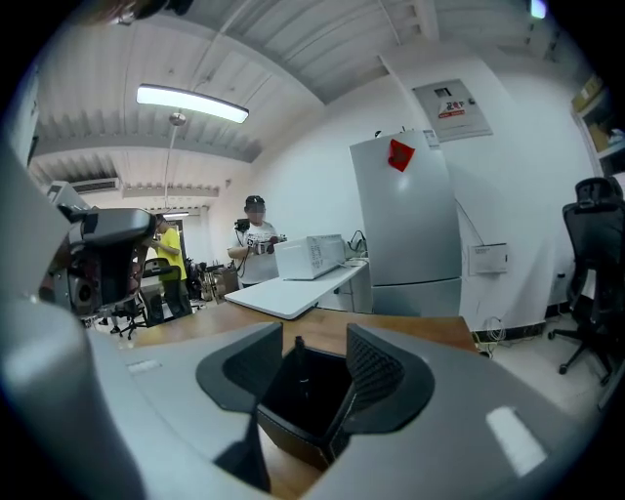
Less than 65 in between the lens and the spot at (234, 158)?
Answer:
No
The spot at (317, 284) — depth in inches?
Answer:
The z-distance from the camera to the spot at (317, 284) is 29.4 in.
is the spot at (377, 212) more distant from the lens than the spot at (200, 145)
Answer:
No
Which one is deeper in the image, the spot at (333, 325) or the spot at (371, 278)?
Answer:
In this photo, of the spot at (371, 278) and the spot at (333, 325), the more distant one is the spot at (371, 278).
